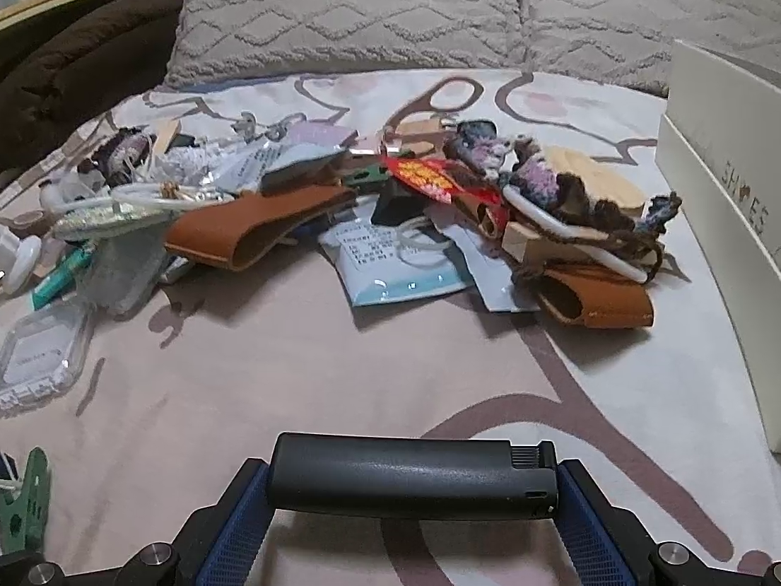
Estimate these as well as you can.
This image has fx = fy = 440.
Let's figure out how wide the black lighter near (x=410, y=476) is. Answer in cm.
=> Something like 2 centimeters.
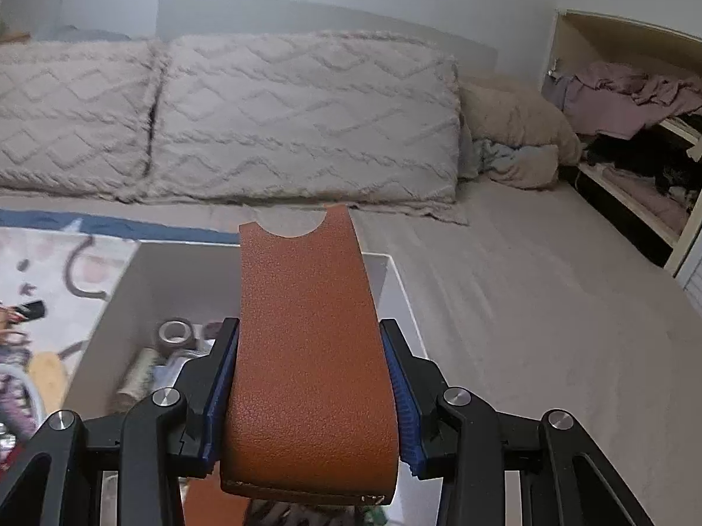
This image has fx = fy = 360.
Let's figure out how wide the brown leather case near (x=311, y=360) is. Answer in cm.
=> Something like 4 centimeters.
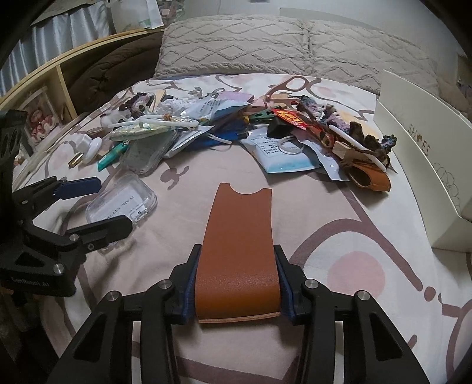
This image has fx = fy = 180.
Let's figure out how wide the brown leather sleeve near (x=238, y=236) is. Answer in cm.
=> Something like 4 centimeters.
